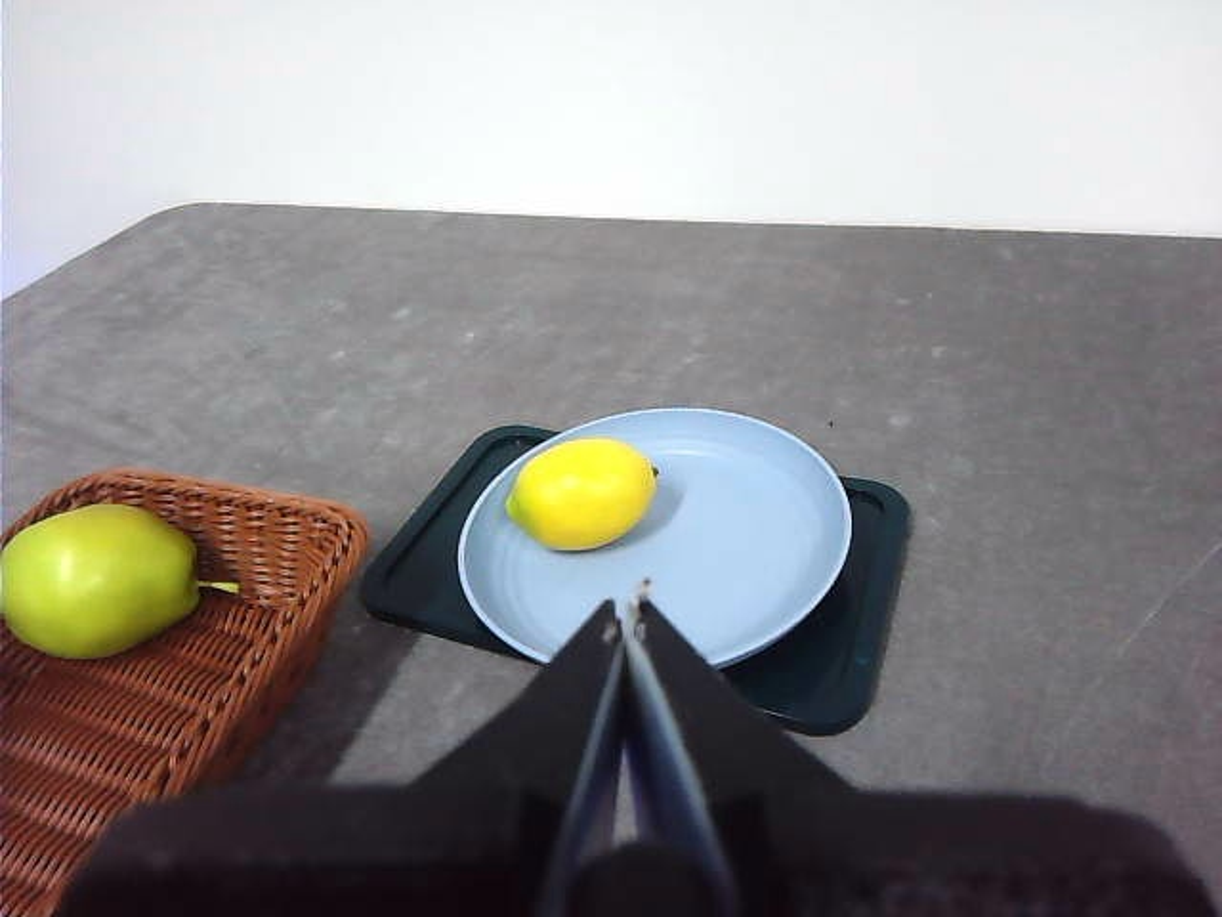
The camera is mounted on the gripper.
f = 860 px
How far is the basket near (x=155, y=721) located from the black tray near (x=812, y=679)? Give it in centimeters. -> about 30.3 centimeters
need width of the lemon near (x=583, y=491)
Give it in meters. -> about 0.074 meters
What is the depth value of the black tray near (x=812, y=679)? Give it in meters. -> about 0.385 meters
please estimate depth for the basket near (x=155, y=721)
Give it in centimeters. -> about 40.2 centimeters
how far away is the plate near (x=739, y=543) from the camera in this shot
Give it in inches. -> about 17.7 inches
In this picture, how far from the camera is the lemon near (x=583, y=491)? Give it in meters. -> about 0.431 meters
